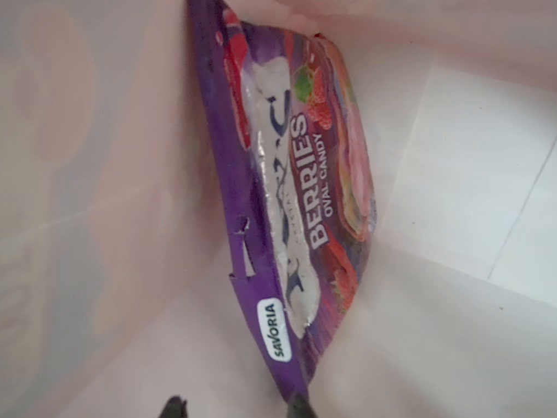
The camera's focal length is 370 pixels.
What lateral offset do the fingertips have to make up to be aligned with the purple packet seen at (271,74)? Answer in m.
right 0.010 m
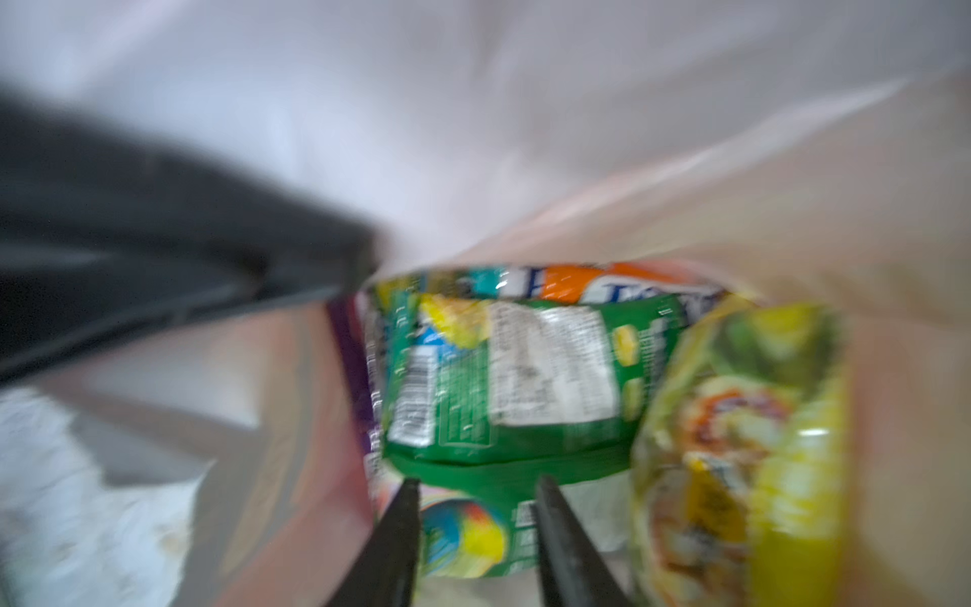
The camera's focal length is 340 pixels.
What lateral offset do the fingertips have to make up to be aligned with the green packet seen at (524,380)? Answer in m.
right 0.018 m
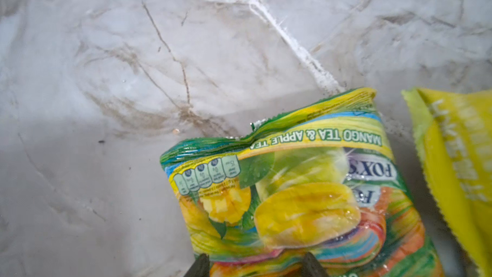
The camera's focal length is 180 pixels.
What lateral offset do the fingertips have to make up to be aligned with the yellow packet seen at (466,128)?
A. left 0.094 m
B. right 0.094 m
B. right 0.094 m
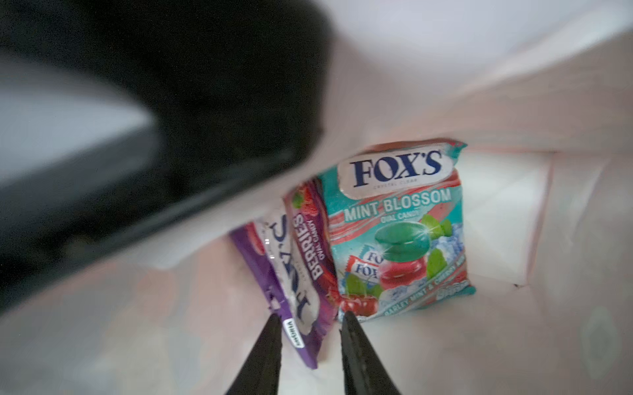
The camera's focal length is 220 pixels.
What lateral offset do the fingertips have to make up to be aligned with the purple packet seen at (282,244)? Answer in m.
left 0.018 m
